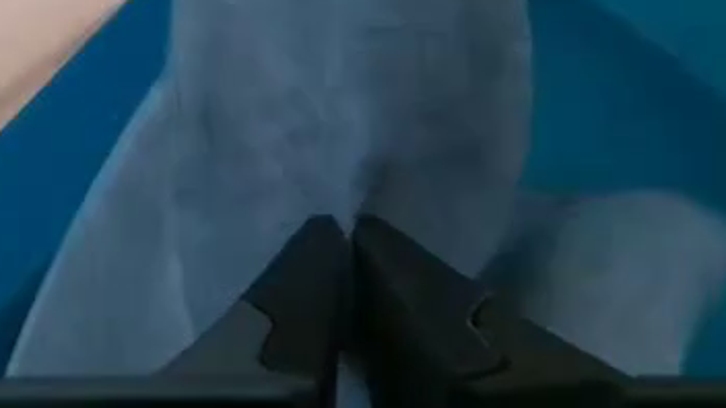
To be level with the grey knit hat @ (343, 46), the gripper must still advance 2.9 cm.
